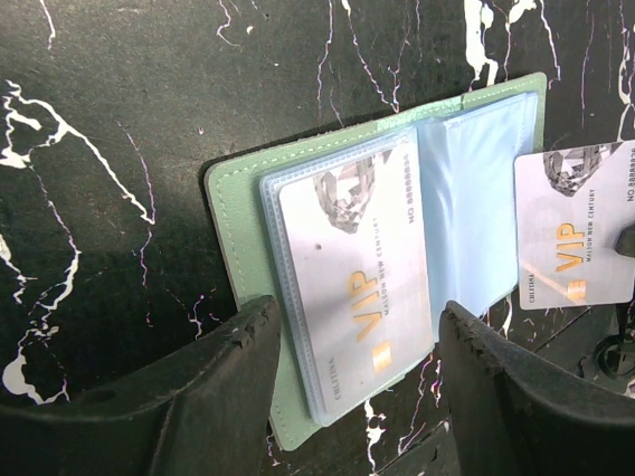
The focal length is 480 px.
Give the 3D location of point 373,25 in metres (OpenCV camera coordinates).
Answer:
(0.018, -0.067, 0.151)

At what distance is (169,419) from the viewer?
6.7 centimetres

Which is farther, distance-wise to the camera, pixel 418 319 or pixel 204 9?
pixel 418 319

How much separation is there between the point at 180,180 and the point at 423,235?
3.48 inches

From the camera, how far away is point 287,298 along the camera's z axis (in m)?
0.148

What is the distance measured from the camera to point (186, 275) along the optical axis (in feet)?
0.450

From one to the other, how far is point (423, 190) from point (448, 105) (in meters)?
0.033

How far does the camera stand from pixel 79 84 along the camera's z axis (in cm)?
11.1

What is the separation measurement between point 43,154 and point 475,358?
0.334 ft

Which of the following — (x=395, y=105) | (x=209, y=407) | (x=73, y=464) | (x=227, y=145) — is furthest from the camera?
(x=395, y=105)

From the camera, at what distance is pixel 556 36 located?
0.684 ft

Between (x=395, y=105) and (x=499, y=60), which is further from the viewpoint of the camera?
(x=499, y=60)

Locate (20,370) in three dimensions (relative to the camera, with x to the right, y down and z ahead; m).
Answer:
(-0.070, 0.031, 0.119)

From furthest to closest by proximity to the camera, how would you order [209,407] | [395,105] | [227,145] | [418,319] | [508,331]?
[508,331] > [418,319] > [395,105] > [227,145] > [209,407]

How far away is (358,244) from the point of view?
0.157 meters

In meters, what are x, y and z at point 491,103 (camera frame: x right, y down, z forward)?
(0.068, -0.053, 0.184)

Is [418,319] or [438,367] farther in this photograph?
[438,367]

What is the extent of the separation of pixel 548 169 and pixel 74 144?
17.5 cm

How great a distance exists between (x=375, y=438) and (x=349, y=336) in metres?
0.070

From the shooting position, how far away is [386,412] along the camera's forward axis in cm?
20.8

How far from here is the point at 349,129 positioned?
0.496ft

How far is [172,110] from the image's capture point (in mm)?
124

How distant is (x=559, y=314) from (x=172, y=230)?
251mm
